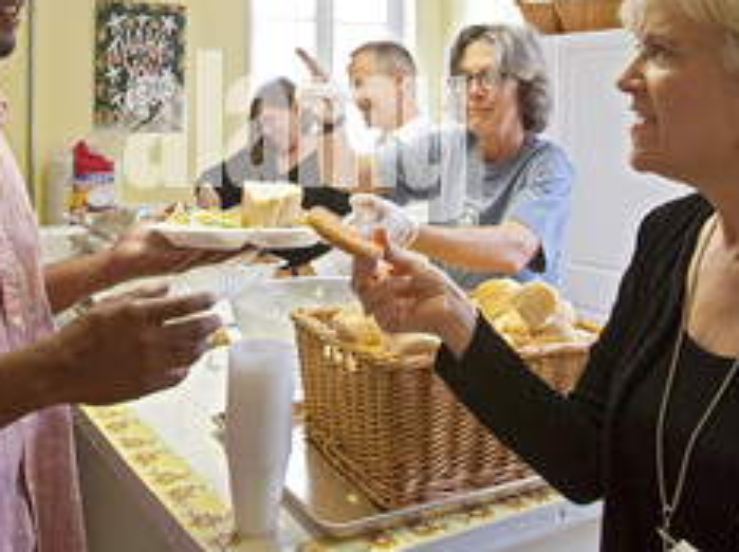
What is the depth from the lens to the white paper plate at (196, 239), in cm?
126.8
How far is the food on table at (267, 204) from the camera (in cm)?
152.2
